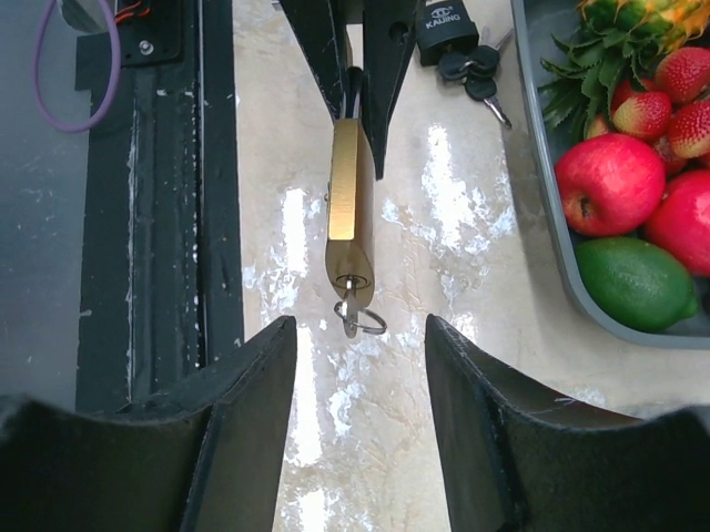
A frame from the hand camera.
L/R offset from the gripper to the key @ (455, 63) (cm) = right 8.5
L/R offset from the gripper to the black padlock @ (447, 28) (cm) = right 7.7
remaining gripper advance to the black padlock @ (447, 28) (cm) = 34.3
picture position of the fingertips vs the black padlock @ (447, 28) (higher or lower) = lower
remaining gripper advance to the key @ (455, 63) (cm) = 32.1
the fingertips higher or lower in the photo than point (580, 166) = lower
